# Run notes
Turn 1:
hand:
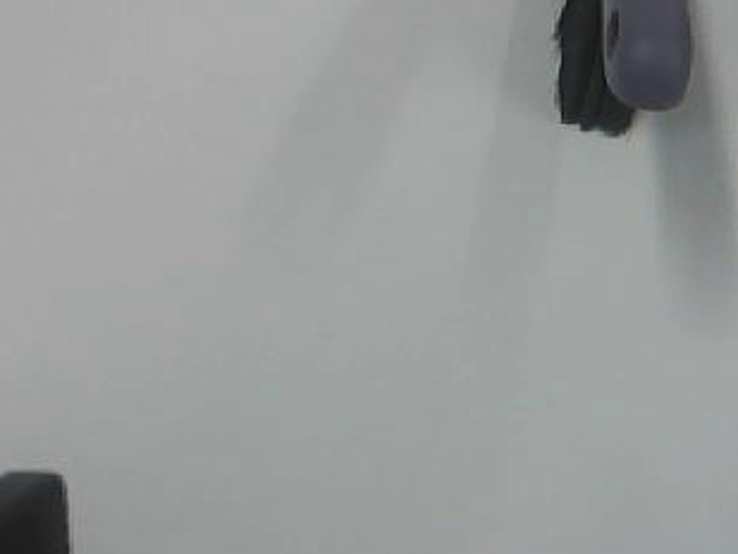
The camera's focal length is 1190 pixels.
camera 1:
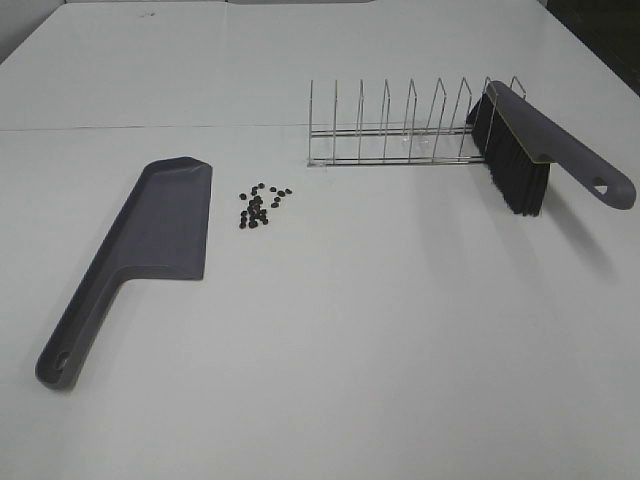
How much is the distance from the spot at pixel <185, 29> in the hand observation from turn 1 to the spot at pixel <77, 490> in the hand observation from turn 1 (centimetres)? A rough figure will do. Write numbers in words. twenty-seven centimetres
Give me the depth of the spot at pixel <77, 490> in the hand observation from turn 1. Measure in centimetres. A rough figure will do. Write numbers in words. forty-two centimetres
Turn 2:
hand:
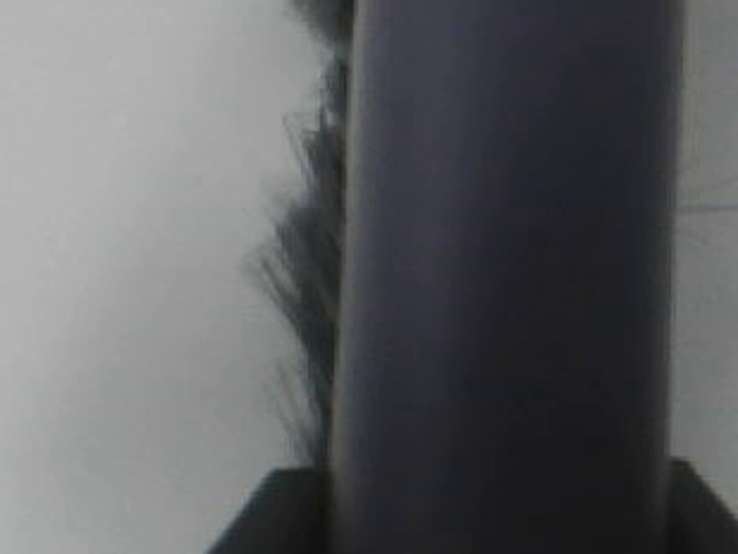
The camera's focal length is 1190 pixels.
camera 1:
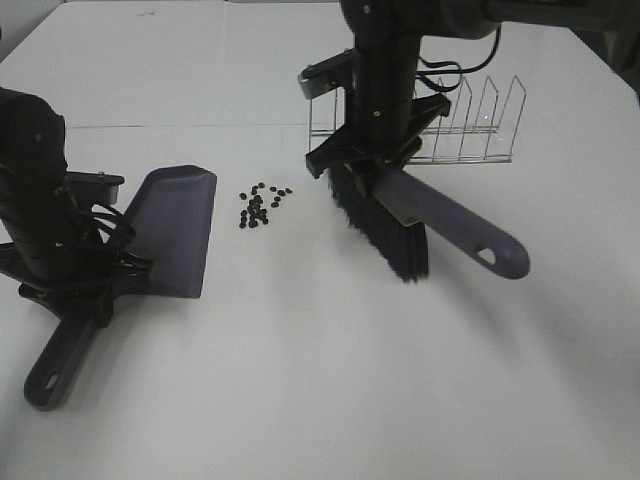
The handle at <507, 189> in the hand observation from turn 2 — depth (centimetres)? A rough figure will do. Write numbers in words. ten centimetres
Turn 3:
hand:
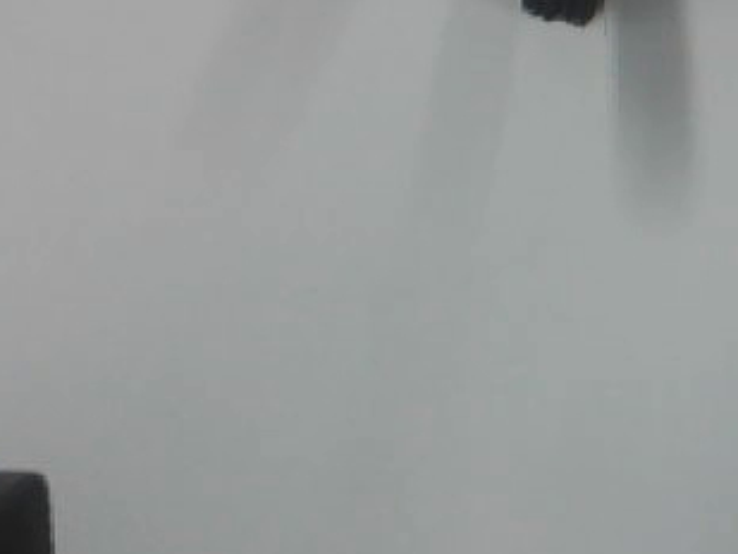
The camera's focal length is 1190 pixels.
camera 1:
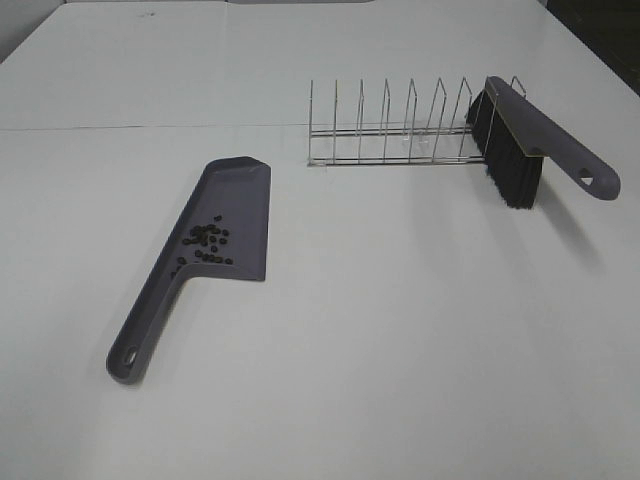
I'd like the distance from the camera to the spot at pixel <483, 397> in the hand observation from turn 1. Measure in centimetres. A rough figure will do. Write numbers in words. forty-four centimetres
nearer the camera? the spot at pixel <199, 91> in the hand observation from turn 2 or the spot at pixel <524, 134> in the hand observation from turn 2 the spot at pixel <524, 134> in the hand observation from turn 2
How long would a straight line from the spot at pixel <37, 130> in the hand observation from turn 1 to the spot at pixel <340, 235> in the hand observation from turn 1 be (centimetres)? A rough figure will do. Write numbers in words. fifteen centimetres
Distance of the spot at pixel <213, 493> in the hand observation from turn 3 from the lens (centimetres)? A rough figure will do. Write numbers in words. thirty-nine centimetres
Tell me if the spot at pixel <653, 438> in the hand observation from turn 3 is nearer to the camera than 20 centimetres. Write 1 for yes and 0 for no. 0
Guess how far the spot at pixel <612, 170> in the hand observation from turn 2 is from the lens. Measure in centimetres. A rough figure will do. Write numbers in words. eleven centimetres
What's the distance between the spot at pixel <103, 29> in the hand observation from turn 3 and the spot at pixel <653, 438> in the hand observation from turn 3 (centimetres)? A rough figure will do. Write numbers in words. thirty centimetres
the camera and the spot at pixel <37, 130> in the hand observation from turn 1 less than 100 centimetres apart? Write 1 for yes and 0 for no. 1
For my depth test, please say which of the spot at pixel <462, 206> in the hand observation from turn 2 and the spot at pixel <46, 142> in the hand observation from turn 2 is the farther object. the spot at pixel <46, 142> in the hand observation from turn 2
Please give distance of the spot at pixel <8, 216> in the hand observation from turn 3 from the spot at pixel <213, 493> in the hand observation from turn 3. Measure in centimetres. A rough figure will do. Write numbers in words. fifteen centimetres
